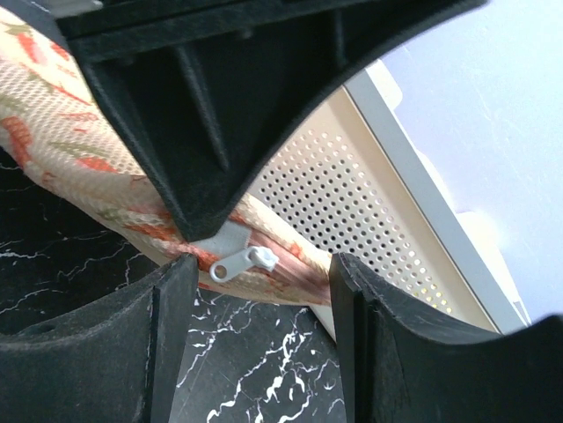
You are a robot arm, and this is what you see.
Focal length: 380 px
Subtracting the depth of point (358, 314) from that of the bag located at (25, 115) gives 0.057 m.
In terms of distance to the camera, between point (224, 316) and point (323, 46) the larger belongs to point (224, 316).
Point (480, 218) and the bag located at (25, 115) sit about 0.598 m from each other.
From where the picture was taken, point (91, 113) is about 0.164 m away.
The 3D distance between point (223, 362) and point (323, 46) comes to 0.270 m.
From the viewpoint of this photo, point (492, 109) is 0.562 m away.
